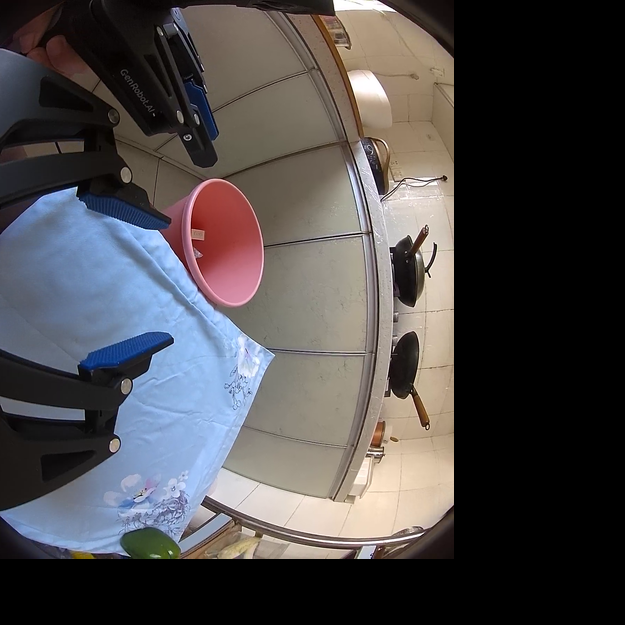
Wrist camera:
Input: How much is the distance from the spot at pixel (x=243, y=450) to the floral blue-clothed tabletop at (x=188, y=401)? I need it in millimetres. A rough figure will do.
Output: 865 mm
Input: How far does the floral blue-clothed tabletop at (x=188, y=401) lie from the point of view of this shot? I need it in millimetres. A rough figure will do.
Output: 273 mm
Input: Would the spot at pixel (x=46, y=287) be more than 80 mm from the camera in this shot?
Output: yes
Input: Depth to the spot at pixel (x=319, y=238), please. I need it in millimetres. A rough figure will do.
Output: 690 mm
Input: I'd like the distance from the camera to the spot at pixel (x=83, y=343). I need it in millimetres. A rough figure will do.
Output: 172 mm
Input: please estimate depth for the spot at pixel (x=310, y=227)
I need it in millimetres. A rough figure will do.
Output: 711 mm
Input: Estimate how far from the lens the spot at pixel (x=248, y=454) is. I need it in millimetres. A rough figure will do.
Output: 791 mm
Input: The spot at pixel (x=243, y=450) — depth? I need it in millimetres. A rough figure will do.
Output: 812 mm
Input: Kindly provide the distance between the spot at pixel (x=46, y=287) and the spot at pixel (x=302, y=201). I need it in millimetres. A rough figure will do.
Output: 801 mm
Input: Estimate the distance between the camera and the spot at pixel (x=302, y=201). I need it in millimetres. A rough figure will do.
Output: 730 mm
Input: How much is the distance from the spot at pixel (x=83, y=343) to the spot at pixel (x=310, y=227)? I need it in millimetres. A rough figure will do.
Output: 745 mm
